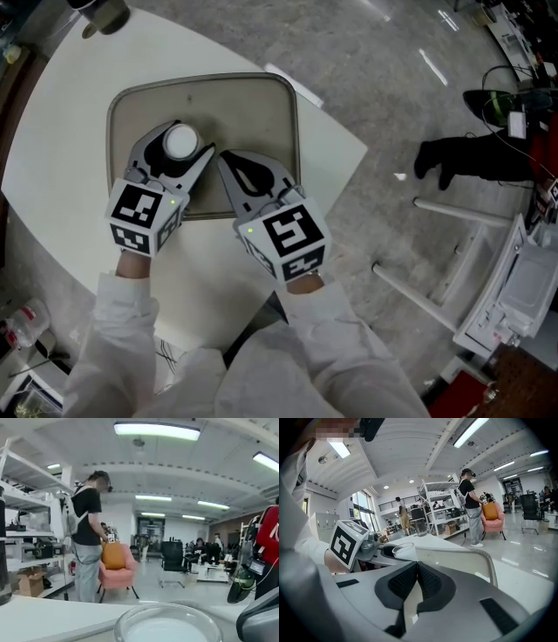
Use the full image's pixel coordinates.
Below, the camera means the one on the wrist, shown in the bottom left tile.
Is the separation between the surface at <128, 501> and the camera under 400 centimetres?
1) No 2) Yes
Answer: 1
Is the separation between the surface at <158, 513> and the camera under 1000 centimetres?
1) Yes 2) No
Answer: 1
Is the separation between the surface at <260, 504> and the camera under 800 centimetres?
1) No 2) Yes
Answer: 2
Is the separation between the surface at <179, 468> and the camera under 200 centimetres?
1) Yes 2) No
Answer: 2
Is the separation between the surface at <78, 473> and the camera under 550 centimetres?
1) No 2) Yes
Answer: 2
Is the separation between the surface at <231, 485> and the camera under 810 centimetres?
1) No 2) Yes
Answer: 2
